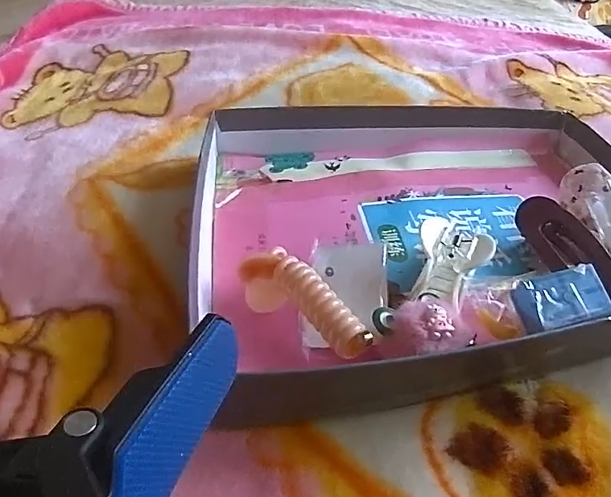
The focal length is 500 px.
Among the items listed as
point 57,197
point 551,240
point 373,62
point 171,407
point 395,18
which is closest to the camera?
point 171,407

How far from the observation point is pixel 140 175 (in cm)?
34.8

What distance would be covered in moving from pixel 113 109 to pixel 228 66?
142mm

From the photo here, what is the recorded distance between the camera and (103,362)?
226mm

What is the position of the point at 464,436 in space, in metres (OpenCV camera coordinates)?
(0.064, 0.084, 0.198)

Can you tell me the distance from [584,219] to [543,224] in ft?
0.10

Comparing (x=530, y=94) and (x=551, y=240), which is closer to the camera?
(x=551, y=240)

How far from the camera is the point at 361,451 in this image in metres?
0.20

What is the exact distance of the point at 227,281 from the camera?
271mm

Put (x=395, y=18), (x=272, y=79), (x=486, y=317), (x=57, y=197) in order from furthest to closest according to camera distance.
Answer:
(x=395, y=18)
(x=272, y=79)
(x=57, y=197)
(x=486, y=317)

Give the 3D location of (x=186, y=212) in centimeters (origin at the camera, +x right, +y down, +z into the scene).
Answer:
(-7.9, -2.2, 31.9)

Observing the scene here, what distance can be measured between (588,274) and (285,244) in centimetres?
17.0

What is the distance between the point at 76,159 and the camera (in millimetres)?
363

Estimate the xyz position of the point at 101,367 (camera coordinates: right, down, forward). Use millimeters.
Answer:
(-102, 59, 224)

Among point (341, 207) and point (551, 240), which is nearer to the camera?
point (551, 240)

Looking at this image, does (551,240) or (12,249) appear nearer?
(551,240)

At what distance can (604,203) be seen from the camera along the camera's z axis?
0.849ft

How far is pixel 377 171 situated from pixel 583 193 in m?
0.15

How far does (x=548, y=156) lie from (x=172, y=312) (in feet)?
1.08

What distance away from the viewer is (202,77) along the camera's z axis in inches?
19.13

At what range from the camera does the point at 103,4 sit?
657 millimetres

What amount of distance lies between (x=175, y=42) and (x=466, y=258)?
47.4 cm

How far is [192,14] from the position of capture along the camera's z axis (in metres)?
0.65
